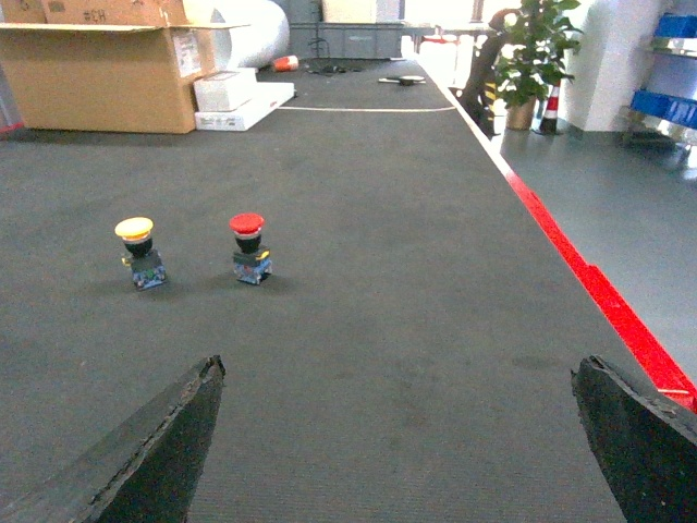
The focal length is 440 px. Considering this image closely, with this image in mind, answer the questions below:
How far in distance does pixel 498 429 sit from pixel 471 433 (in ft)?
0.075

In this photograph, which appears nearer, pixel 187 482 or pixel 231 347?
pixel 187 482

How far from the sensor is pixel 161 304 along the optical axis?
0.494m

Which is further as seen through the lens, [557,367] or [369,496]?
[557,367]

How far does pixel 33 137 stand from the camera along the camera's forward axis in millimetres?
1120

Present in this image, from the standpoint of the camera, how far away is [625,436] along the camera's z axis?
8.5 centimetres

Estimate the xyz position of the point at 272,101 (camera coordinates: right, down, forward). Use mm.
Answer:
(-267, -542, 1397)

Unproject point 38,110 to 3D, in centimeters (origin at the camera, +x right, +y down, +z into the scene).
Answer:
(-83.8, -42.4, 115.1)

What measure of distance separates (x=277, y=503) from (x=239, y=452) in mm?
53

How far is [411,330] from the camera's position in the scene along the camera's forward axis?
0.461 meters

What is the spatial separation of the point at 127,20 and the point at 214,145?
358mm

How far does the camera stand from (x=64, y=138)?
111.1 centimetres

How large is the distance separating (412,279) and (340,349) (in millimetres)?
160

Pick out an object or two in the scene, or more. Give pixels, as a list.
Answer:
- steel rack [659,128]
- potted plant [534,49]

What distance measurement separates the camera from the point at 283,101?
151.8 centimetres

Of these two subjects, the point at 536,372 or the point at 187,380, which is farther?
the point at 536,372

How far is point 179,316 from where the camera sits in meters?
0.476

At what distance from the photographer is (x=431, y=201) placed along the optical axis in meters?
0.784
